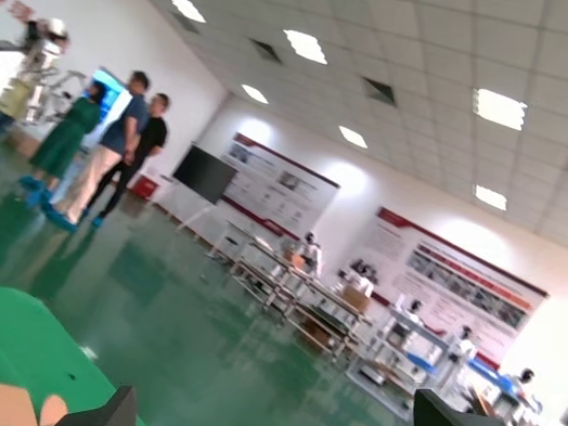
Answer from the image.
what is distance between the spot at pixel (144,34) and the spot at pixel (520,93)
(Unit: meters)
They're about 5.308 meters apart.

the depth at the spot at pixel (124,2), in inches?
It's roughly 244.3 inches from the lens.

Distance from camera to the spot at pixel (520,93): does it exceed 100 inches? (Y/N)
Y

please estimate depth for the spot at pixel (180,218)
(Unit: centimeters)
672.7 centimeters.

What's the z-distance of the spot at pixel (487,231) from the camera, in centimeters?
563.6 centimeters, roughly.

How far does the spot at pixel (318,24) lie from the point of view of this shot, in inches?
About 176.6 inches from the camera.

